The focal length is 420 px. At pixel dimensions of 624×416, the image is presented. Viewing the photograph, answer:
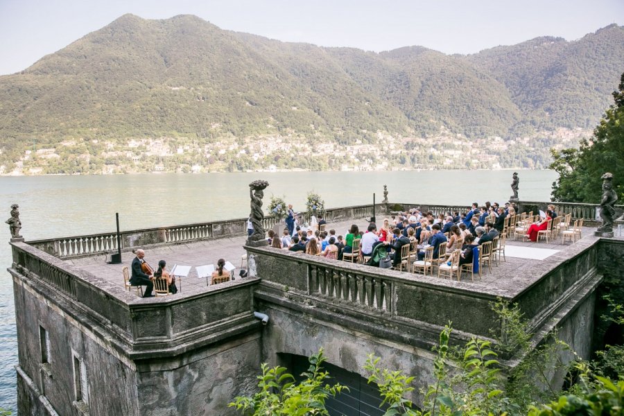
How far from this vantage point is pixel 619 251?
32.7 feet

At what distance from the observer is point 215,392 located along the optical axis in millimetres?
7734

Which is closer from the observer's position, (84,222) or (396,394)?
(396,394)

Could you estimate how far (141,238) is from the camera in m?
15.8

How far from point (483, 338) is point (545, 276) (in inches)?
73.7

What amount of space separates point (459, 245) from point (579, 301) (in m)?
3.94

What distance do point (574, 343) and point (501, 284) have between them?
3515 mm

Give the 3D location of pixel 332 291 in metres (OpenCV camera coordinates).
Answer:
(0.36, 1.48, 7.37)

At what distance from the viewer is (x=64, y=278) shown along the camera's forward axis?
30.6 feet

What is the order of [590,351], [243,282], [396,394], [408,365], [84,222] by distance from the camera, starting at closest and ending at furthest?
[396,394], [408,365], [243,282], [590,351], [84,222]

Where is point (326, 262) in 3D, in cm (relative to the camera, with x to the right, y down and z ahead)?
(25, 97, 744)

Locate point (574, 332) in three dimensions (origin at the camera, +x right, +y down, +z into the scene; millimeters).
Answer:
(5056, 2398, 8031)

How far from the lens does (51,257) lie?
10.4 m

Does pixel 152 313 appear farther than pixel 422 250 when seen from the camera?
No

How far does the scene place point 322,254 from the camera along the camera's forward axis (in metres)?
10.7

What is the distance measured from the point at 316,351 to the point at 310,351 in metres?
0.14

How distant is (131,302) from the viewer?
22.3 feet

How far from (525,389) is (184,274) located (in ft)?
23.4

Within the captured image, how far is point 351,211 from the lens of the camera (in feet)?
81.0

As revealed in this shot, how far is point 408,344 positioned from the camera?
612 centimetres

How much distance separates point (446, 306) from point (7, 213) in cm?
8124

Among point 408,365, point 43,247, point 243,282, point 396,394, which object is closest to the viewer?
point 396,394

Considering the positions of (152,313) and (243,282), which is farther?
(243,282)
